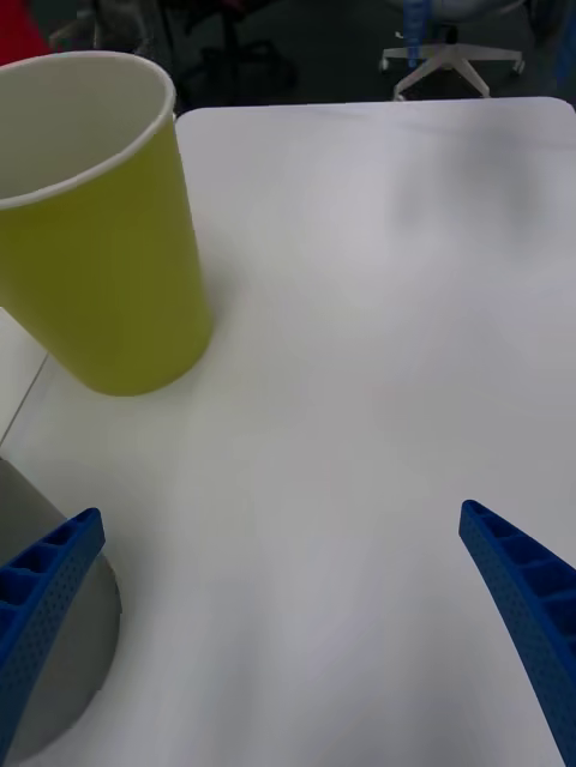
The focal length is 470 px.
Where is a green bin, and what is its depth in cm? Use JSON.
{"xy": [107, 264], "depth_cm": 32.3}
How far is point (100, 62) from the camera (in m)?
0.370
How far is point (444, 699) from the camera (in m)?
0.297
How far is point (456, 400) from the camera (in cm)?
41.8
